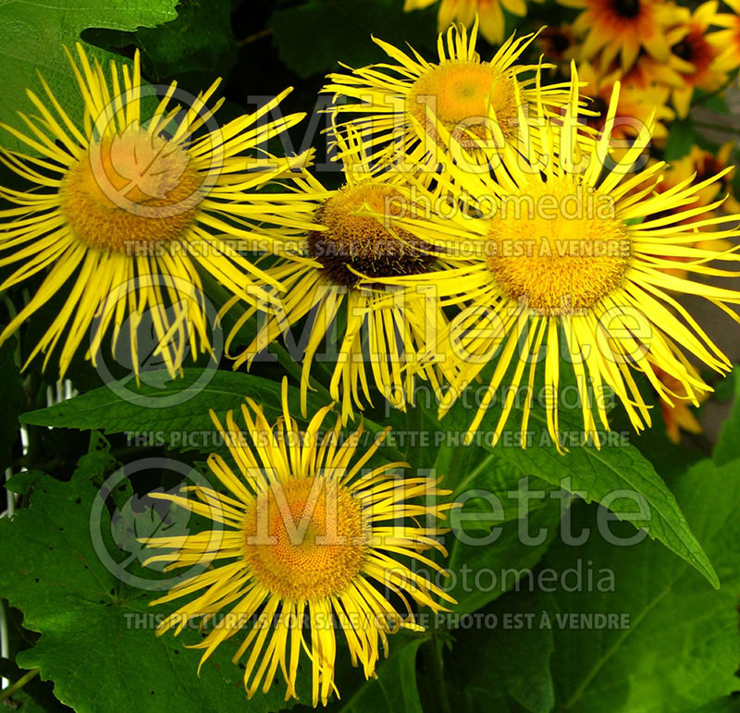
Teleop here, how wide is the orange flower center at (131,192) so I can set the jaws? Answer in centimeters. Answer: 3.1 cm
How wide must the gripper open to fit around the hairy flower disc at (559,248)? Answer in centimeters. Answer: 3.2 cm
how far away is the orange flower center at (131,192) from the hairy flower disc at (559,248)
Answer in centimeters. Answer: 9.6 cm
